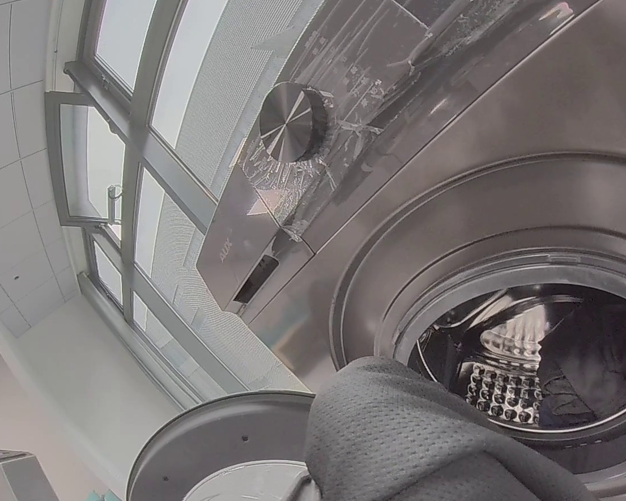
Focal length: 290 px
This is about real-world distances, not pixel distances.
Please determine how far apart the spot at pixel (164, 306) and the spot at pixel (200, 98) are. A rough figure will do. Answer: 189 centimetres
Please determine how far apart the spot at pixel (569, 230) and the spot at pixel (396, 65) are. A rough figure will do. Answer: 15 centimetres
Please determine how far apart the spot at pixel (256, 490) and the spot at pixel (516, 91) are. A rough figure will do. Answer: 44 centimetres
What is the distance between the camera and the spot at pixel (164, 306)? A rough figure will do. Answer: 251 centimetres
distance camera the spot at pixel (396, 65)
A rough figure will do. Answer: 16 centimetres
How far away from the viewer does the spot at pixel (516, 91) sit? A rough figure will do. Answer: 14 centimetres
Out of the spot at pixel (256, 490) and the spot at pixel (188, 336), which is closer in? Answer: The spot at pixel (256, 490)
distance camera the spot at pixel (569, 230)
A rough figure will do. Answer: 16 centimetres
